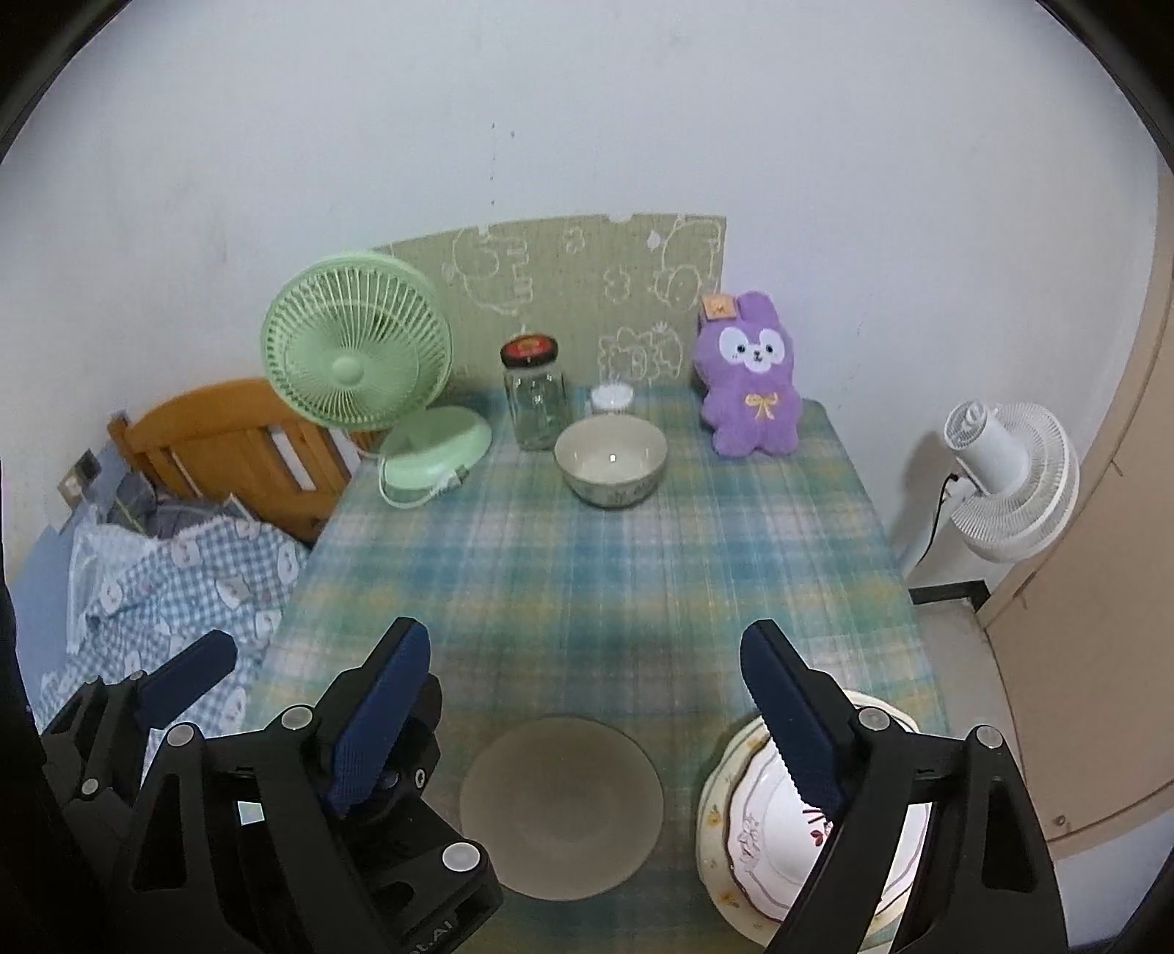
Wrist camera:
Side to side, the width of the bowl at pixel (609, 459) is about 12.1 cm.
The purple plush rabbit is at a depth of 52.5 cm.
